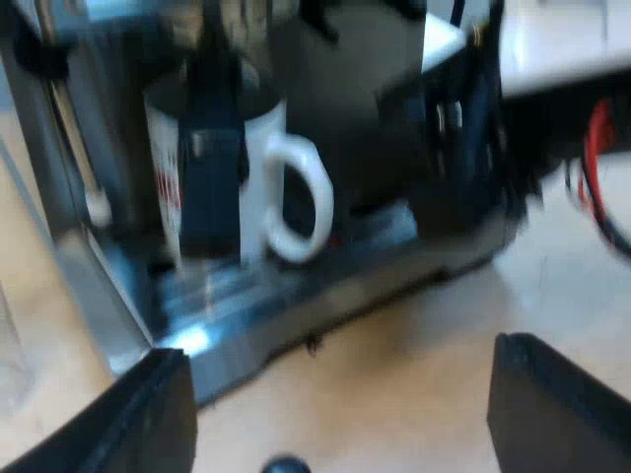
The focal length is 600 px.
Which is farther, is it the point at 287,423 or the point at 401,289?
the point at 401,289

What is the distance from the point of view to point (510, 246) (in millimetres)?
503

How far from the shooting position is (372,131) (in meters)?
0.50

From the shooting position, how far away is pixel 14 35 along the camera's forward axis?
29.9 centimetres

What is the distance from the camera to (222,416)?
0.36 m

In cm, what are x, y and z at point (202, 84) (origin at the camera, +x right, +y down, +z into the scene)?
(-5.1, -7.1, 25.5)

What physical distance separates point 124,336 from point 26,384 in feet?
0.28

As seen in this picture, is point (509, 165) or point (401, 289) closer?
point (509, 165)

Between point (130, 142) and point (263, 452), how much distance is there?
0.20 metres

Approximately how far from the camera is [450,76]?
0.23 meters

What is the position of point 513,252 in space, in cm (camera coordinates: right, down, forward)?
(15.7, 0.1, 49.8)

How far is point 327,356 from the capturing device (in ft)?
1.32

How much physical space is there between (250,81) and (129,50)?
0.07m

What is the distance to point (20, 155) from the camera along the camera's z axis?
38.2cm

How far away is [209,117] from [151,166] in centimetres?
16.2

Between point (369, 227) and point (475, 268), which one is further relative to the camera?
point (475, 268)

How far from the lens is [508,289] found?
0.47 metres
